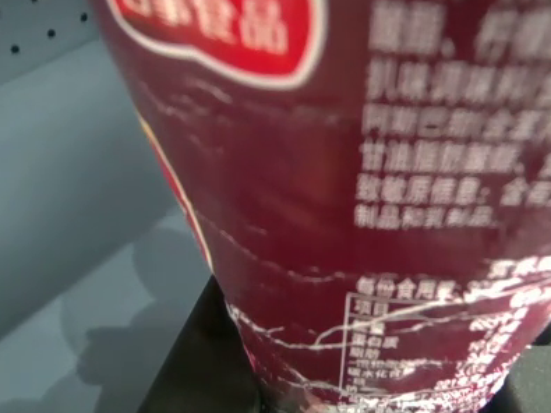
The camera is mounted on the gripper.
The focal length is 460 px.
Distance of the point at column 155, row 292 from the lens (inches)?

8.6

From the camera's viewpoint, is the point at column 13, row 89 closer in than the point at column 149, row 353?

Nope

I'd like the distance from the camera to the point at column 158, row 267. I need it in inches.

8.9

